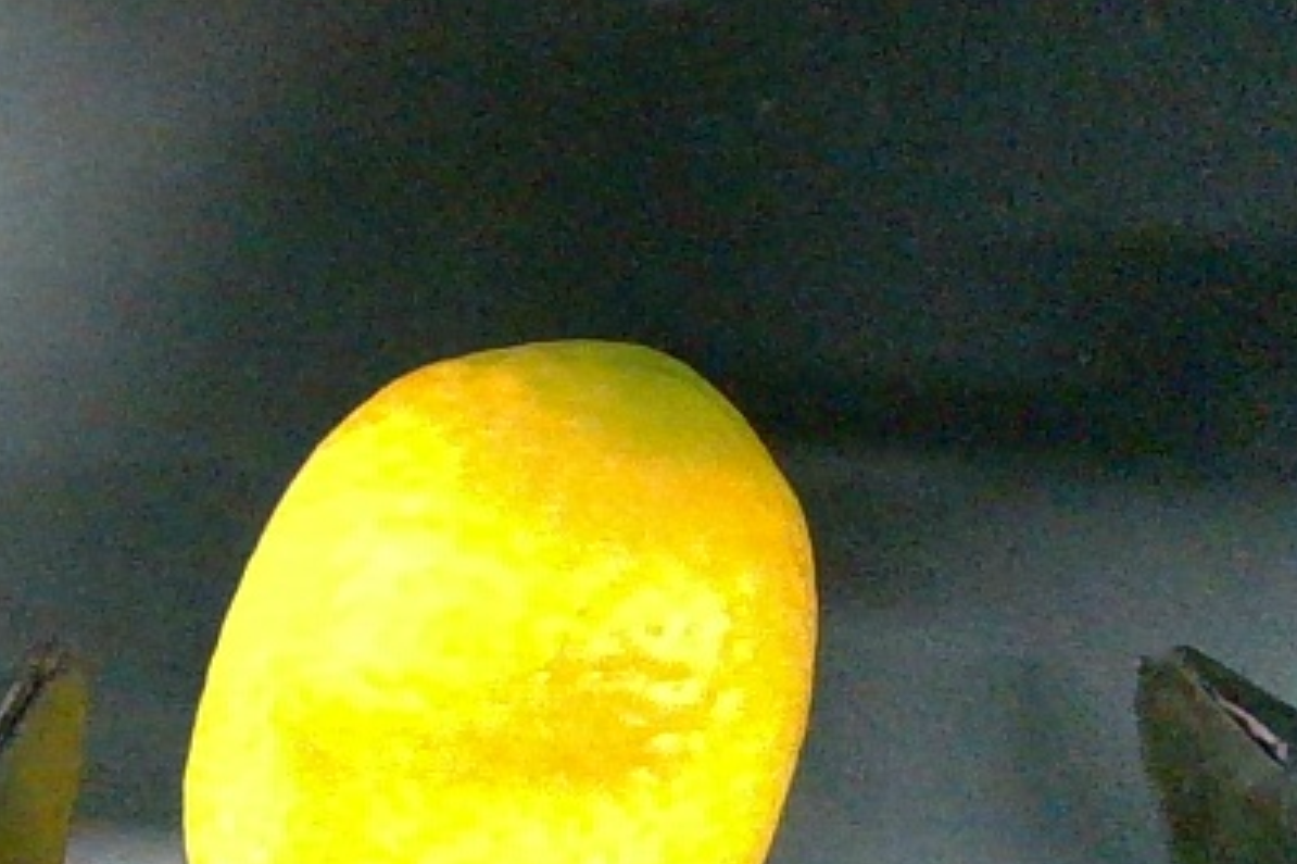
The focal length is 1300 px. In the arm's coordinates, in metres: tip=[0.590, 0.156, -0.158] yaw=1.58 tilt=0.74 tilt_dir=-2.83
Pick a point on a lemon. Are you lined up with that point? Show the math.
Lemon: pixel (503, 748)
Going straight down, the gripper lands at: (600, 694)
Error right in the image ≈ -0.008 m
Error up in the image ≈ -0.005 m
Image right, in the arm's axes = (cos(yaw), sin(yaw)) = (cos(1.58), sin(1.58)) = (-0.009, 1.000)
Image up, in the arm's axes = (-sin(yaw), cos(yaw)) = (-1.000, -0.009)
Move = error right × image right + error up × image up = -0.008 × (-0.009, 1.000) + (-0.005) × (-1.000, -0.009) = (0.005, -0.008) m
New position = tip + move = (0.590, 0.156) + (0.005, -0.008) = (0.595, 0.148) m
Length of the move = √(0.005² + (-0.008)²) = 0.009 m
Lined up (within 0.02 m)? 0.009 < 0.02, so yes
